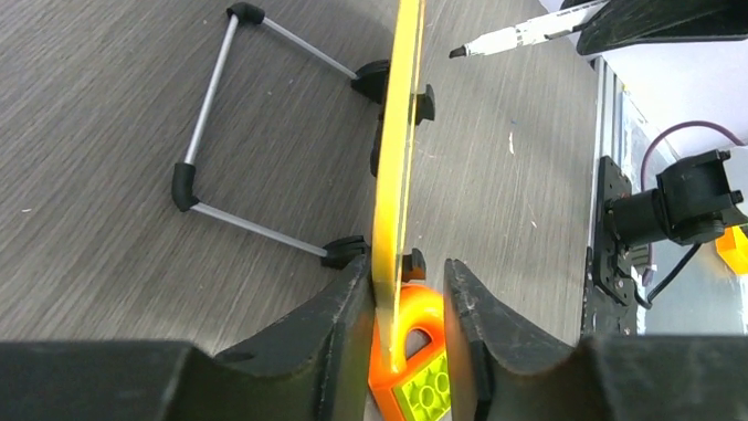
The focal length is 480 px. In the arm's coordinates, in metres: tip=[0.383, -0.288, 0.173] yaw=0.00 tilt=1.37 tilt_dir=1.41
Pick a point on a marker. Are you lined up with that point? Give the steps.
Marker: at (554, 25)
Where the gripper would land, going straight down: (228, 336)
Gap right in the picture ≈ 0.045 m
Gap up in the picture ≈ 0.101 m
Picture right, in the arm's axes = (cos(yaw), sin(yaw)) = (cos(0.00), sin(0.00)) = (1.000, 0.000)
Picture up, in the arm's axes = (-sin(yaw), cos(yaw)) = (0.000, 1.000)
Move = gap right * picture right + gap up * picture up = 0.045 * (1.000, 0.000) + 0.101 * (0.000, 1.000) = (0.045, 0.101) m
Goal = tip + move = (0.383, -0.288) + (0.045, 0.101) = (0.428, -0.187) m
Length of the move = sqrt(0.045^2 + 0.101^2) = 0.111 m
Lined up (within 0.02 m)? 0.111 >= 0.02, so no
